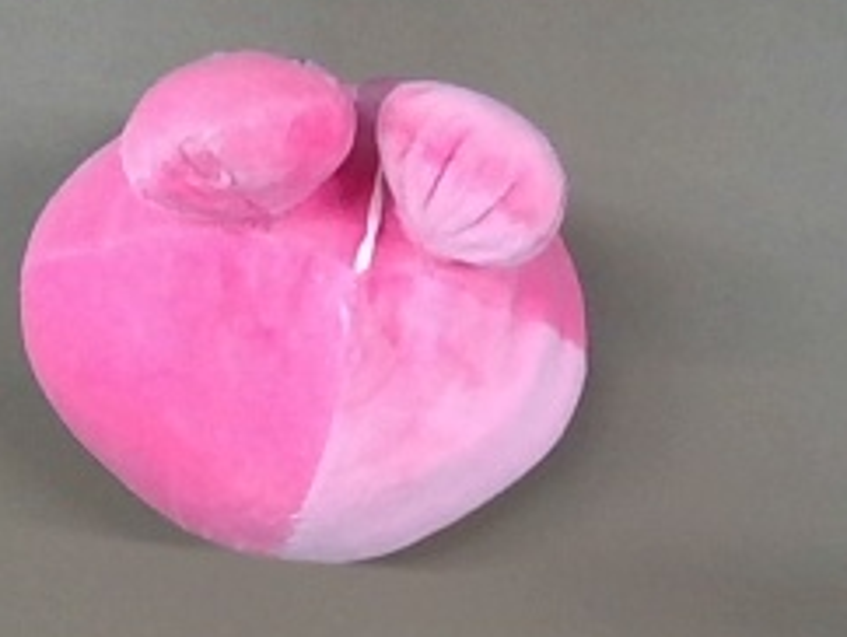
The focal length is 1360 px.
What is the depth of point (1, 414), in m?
0.52
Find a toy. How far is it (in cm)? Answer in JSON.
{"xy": [306, 299], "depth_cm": 37.3}
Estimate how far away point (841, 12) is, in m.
0.50
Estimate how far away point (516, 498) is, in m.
0.53
